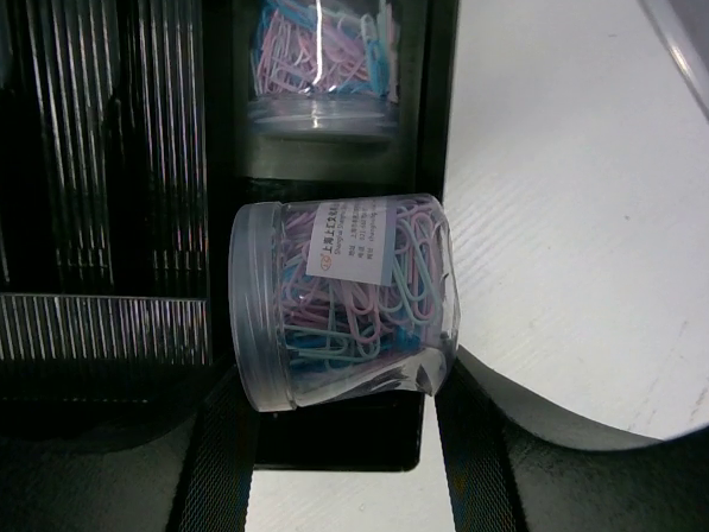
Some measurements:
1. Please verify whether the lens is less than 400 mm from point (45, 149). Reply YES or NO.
YES
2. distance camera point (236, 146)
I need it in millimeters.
206 mm
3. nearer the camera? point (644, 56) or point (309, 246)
point (309, 246)
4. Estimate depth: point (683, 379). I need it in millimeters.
256 mm
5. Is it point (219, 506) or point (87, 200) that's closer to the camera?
point (219, 506)
